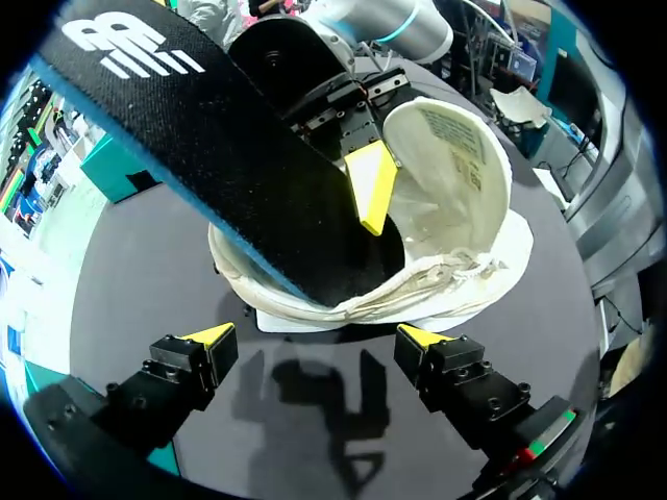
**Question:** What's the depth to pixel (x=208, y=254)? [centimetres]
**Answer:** Around 23.4 centimetres.

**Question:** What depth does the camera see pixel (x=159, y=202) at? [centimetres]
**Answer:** Around 29.4 centimetres.

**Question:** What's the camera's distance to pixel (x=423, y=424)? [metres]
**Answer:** Around 0.132 metres.

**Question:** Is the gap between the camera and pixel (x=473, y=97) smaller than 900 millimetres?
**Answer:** No.

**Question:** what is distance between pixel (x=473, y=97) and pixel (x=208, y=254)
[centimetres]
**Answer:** Around 282.9 centimetres.

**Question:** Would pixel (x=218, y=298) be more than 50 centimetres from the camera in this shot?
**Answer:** No.

